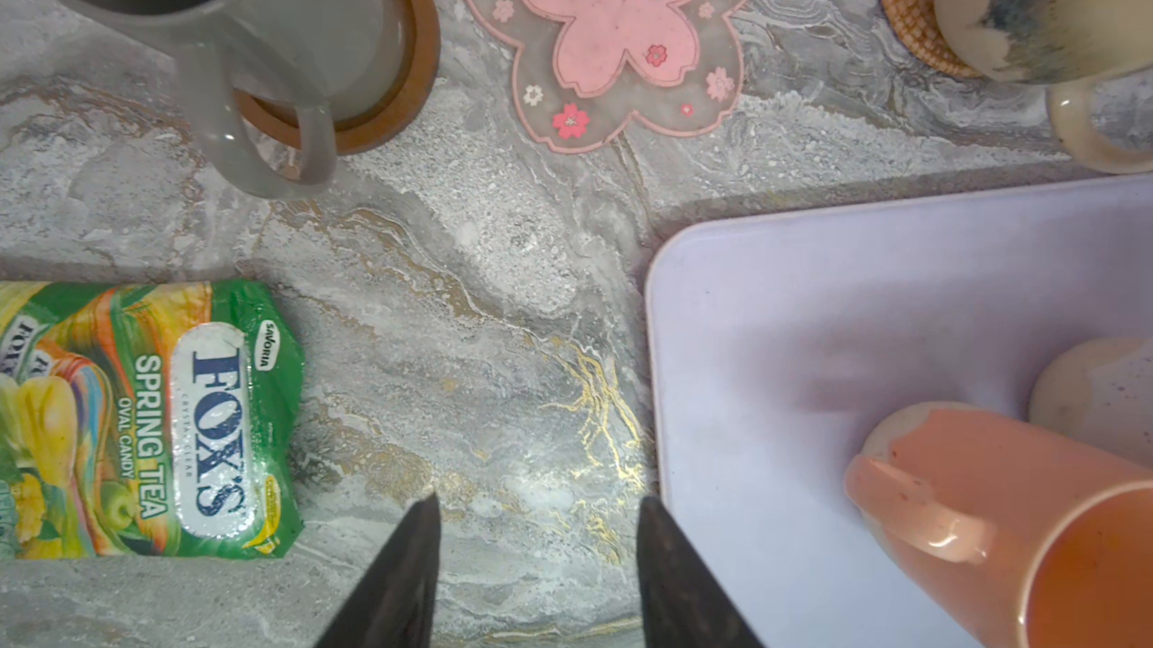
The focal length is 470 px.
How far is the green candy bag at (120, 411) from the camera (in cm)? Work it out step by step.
True size: about 12.2 cm
Endpoints: (120, 286), (122, 554)
Size in the image = sqrt((122 - 120)^2 + (554 - 286)^2) = 268 px
Distance = focal length * true size / size in the image = 470 * 12.2 / 268 = 21.4 cm
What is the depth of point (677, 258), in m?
0.24
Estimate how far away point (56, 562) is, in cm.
24.2
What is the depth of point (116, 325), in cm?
21.7
